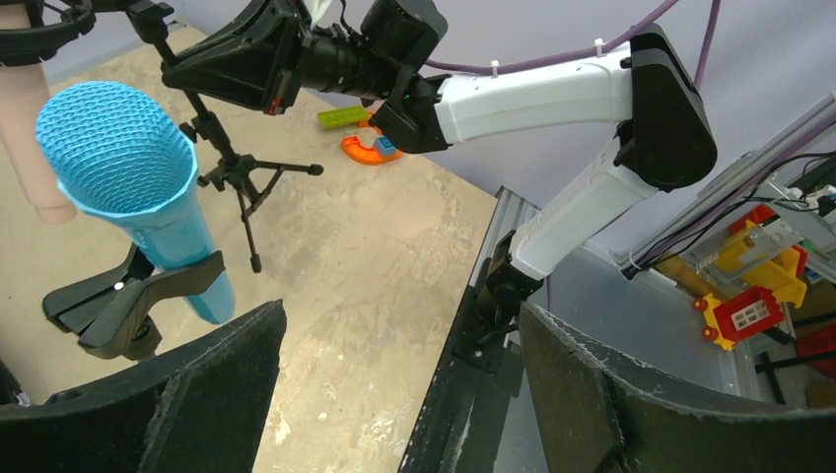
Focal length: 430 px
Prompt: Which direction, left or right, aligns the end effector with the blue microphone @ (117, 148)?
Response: Left.

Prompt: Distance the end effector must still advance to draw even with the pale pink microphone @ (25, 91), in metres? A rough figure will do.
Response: About 0.17 m.

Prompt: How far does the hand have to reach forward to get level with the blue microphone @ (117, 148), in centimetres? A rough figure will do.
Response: About 4 cm.

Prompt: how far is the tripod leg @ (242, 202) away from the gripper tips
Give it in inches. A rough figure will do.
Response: About 16 in.

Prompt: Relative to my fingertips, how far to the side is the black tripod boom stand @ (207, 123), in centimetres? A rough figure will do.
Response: Left by 20 cm.

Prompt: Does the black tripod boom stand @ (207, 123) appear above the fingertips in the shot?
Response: Yes.

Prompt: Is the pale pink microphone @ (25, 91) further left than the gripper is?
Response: Yes.

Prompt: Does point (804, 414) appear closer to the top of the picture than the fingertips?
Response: No.

